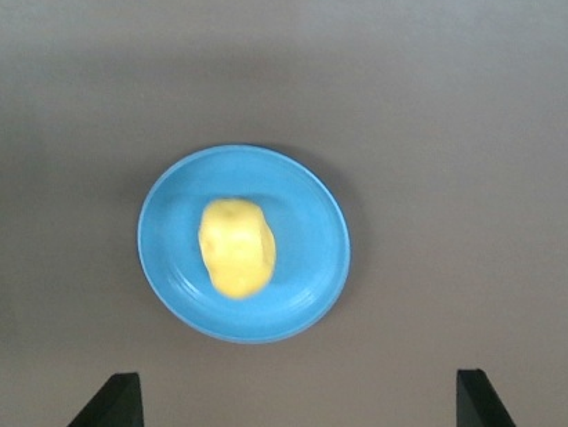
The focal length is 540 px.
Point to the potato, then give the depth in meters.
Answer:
[238, 246], 0.466 meters

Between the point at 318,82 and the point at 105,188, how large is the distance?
22.6 centimetres

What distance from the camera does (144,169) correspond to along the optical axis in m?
0.511

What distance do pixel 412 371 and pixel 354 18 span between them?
0.353 metres

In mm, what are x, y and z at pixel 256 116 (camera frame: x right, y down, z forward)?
(-24, -87, 480)

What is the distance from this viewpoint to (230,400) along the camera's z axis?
58.9cm

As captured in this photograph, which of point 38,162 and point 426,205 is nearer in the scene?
point 426,205

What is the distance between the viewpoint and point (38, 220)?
1.784 ft

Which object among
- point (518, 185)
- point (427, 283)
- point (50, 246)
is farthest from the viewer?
point (50, 246)

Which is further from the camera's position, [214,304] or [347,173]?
[214,304]

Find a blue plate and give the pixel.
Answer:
(311, 282)

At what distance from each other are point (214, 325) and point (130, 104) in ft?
0.736

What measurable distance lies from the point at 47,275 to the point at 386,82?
386 mm

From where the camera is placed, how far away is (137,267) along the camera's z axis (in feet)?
1.796

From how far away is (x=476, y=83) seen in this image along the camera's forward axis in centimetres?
44.5

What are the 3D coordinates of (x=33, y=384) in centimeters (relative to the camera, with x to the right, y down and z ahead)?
(-26.9, 18.5, 61.4)

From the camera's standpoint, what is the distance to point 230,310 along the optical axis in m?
0.536

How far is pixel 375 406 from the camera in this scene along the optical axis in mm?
570

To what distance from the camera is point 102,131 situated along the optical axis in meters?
0.504
